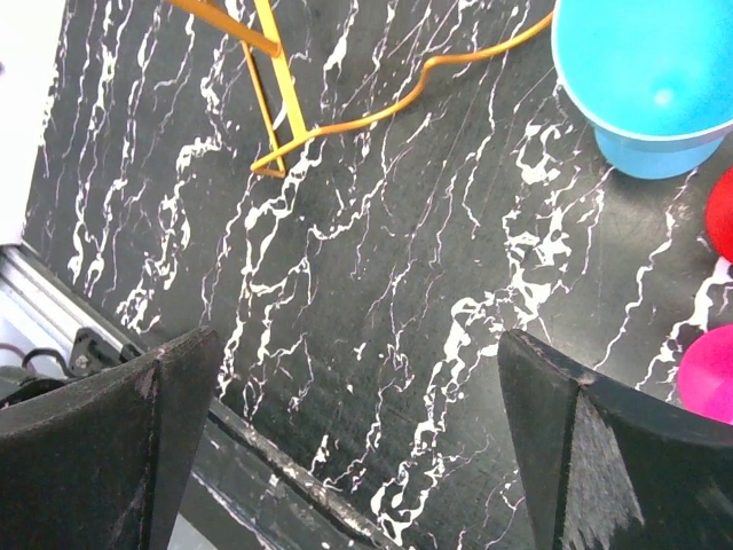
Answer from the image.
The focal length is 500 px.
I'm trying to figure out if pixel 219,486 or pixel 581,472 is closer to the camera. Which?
pixel 581,472

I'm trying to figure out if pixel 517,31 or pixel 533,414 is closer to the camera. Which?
pixel 533,414

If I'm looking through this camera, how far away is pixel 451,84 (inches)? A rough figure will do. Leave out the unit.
14

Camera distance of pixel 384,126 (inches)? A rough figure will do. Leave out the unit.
15

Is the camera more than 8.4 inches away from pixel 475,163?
yes

